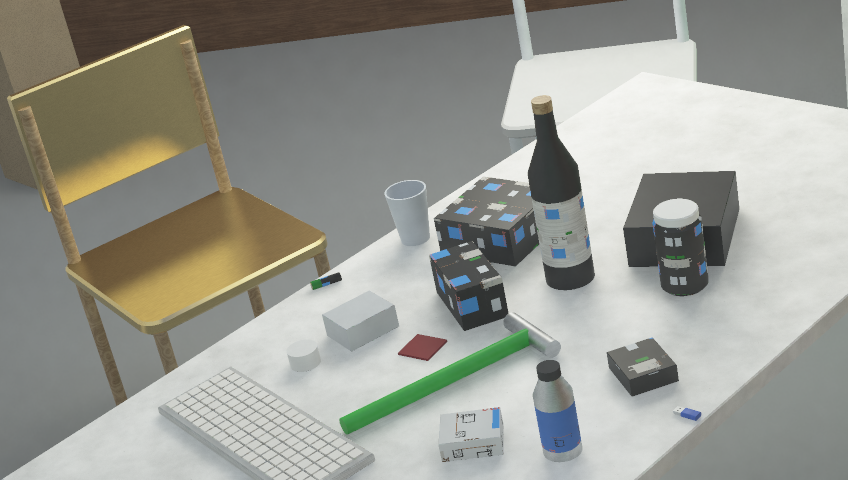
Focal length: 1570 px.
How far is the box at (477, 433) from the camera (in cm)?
203.6
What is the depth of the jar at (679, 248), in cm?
229.8
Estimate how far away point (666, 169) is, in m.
2.67
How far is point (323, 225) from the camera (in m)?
4.31
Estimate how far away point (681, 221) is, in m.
2.24
